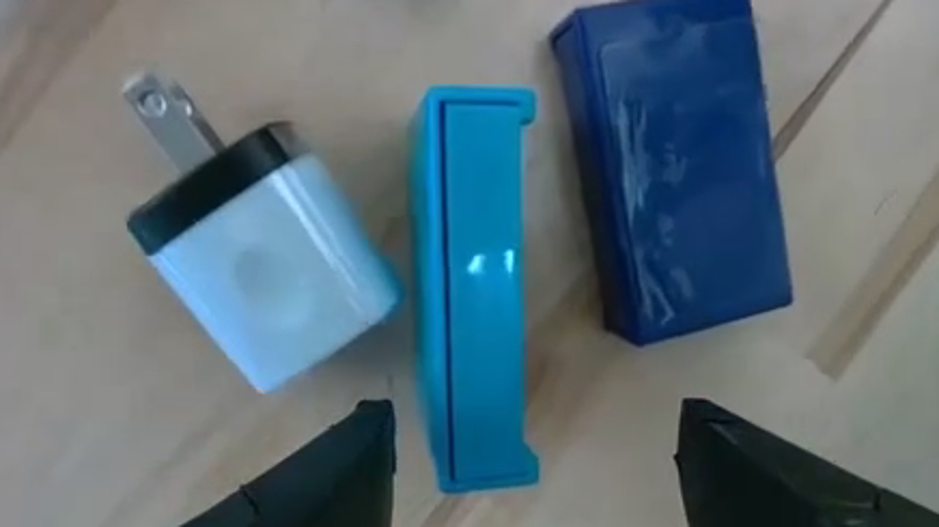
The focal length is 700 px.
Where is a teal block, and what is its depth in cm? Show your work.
Location: (477, 351)
Opposite edges: (473, 86), (478, 491)
Size in the image = √((478 − 473)² + (491 − 86)²) = 405 px
Real size ≈ 6.1 cm
Depth = focal length × real size ÷ size in the image = 700 × 6.1 ÷ 405 = 10.5 cm
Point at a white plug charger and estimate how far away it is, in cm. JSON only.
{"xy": [261, 265], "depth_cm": 10.3}
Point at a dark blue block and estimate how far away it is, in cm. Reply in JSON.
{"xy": [670, 158], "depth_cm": 12.3}
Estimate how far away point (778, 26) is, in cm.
14.1
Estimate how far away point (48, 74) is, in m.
0.12
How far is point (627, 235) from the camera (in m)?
0.12
